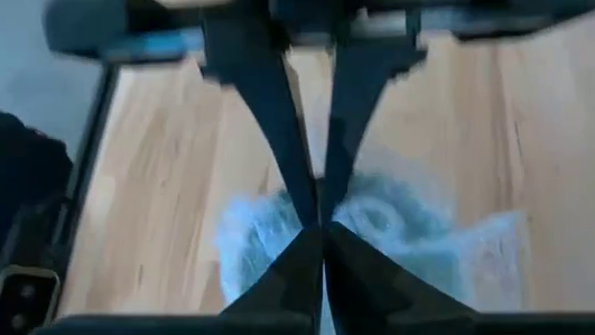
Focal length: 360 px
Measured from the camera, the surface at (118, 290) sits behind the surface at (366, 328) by 19 centimeters.
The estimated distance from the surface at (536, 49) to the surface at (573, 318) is 33 centimeters.
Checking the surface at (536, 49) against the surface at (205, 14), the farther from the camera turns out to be the surface at (536, 49).
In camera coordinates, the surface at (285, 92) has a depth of 14 centimeters.
